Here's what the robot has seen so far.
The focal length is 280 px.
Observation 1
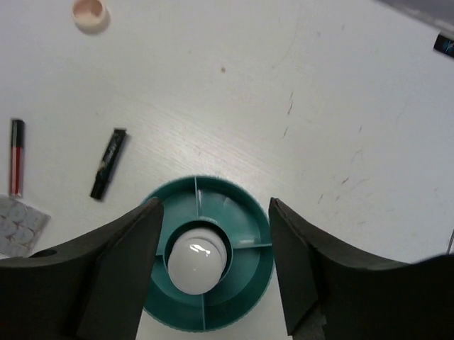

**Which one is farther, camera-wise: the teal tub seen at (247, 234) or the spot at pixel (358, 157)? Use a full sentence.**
Out of the teal tub seen at (247, 234) and the spot at pixel (358, 157), the one further from the camera is the spot at pixel (358, 157).

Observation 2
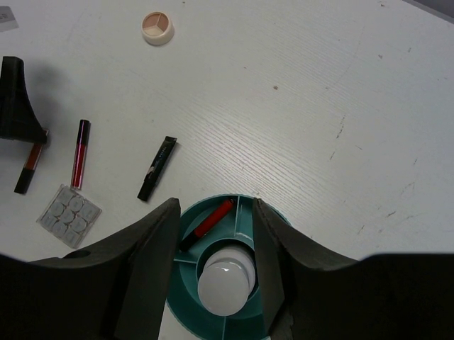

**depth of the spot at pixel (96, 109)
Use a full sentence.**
From the lens, the spot at pixel (96, 109) is about 424 mm away.

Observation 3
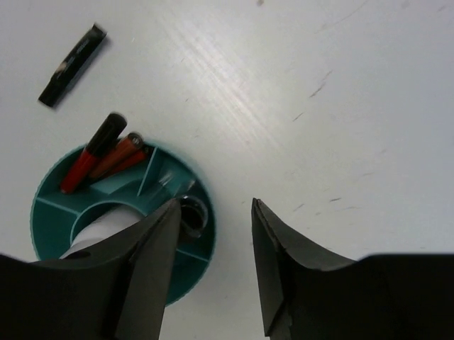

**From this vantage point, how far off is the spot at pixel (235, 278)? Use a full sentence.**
The range from the camera to the spot at pixel (235, 278) is 335 mm.

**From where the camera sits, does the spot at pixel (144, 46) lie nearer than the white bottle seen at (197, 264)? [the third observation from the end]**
no

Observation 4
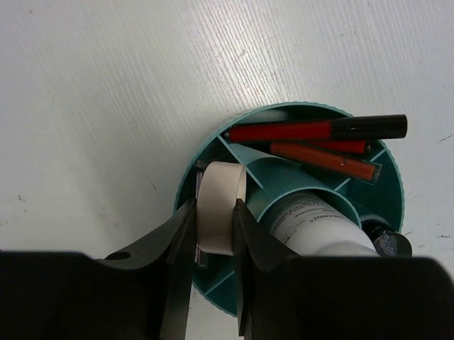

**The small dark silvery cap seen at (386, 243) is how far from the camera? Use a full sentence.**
The distance between the lens and the small dark silvery cap seen at (386, 243) is 153 mm.

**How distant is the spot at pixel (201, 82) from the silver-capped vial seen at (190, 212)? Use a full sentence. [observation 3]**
The silver-capped vial seen at (190, 212) and the spot at pixel (201, 82) sit about 162 mm from each other.

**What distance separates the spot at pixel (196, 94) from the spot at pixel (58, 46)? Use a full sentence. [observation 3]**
The distance separating the spot at pixel (196, 94) and the spot at pixel (58, 46) is roughly 150 mm.

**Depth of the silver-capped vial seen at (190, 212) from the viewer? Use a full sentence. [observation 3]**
Relative to the camera, the silver-capped vial seen at (190, 212) sits at a depth of 198 mm.

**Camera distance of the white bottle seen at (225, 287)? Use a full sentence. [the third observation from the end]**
The distance between the lens and the white bottle seen at (225, 287) is 188 mm.

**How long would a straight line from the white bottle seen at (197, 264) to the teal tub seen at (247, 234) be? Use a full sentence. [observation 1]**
The actual distance between the white bottle seen at (197, 264) and the teal tub seen at (247, 234) is close to 169 mm.

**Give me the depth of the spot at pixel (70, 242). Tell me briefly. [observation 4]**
The depth of the spot at pixel (70, 242) is 259 mm.

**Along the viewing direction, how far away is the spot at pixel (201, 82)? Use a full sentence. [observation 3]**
The spot at pixel (201, 82) has a depth from the camera of 299 mm.

